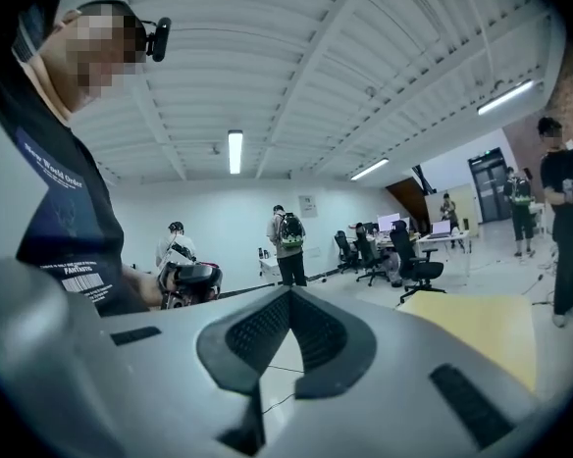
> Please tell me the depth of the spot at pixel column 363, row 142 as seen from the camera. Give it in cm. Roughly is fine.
~267 cm
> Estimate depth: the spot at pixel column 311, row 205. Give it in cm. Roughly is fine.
~384 cm
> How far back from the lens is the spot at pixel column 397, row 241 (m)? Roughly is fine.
~1.76 m
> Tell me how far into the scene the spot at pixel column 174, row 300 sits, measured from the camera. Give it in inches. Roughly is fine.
~10 in
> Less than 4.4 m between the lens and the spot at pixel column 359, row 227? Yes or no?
Yes
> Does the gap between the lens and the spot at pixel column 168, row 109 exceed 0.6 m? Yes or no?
Yes
